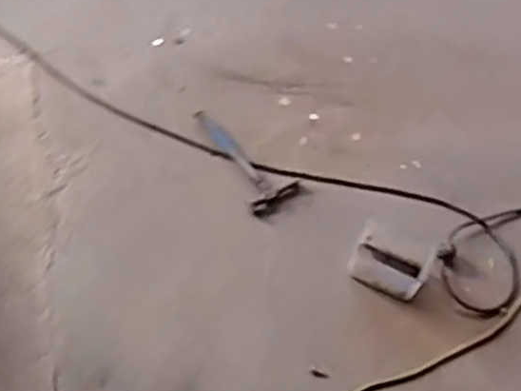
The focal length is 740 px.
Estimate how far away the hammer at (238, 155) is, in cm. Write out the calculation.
Edge pixels: (193, 115), (298, 194)
Physical size parallel to the image plane ≈ 28.1 cm
Size in pixels = √((298 − 193)² + (194 − 115)²) = 131 px
Depth = focal length × physical size / size in pixels = 740 × 28.1 / 131 = 158.7 cm
